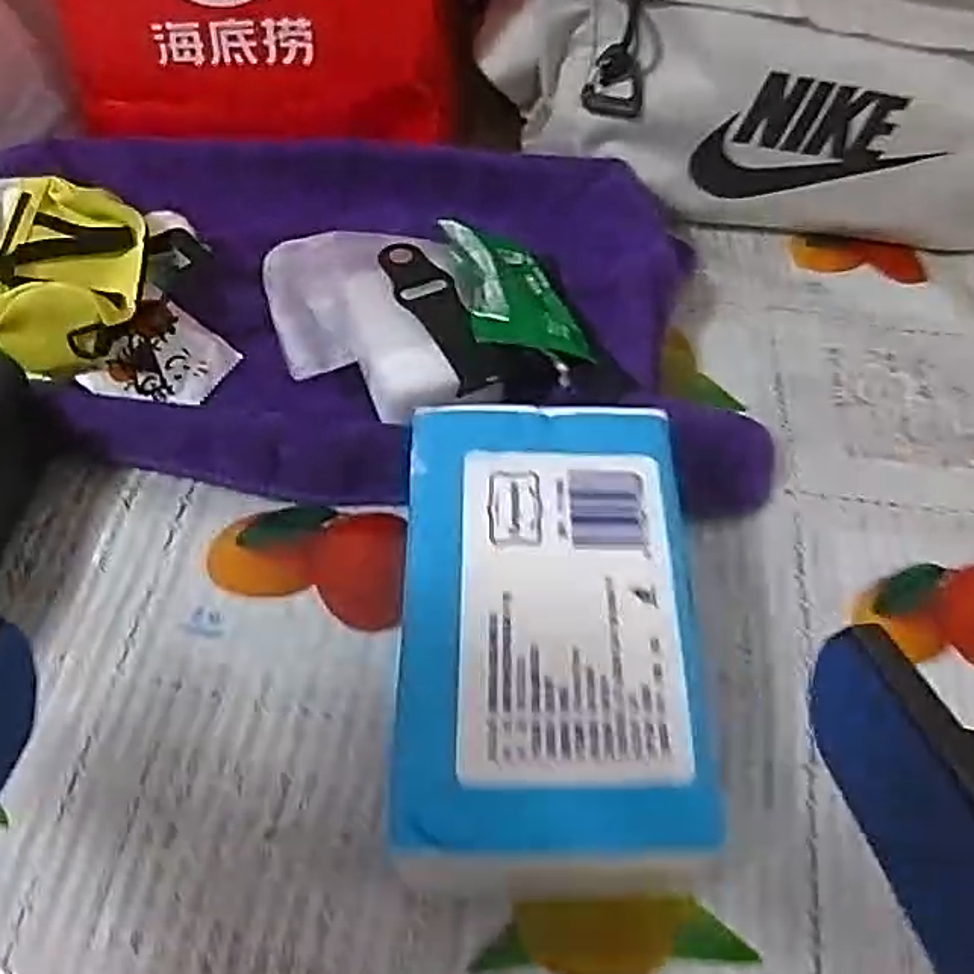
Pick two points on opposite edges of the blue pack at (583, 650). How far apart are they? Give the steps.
Physical span ≈ 8.8 cm
Opposite edges: (397, 650), (702, 650)
Span in pixels = 702 - 397 = 305 px
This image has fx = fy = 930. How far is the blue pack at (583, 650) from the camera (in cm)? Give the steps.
Depth = focal length * physical span / span in pixels = 930 * 8.8 / 305 = 26.8 cm
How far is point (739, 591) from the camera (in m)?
0.332
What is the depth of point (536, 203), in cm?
49.0
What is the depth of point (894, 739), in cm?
8.7
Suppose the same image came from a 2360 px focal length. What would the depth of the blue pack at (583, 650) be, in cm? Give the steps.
Depth = focal length * physical span / span in pixels = 2360 * 8.8 / 305 = 68.1 cm
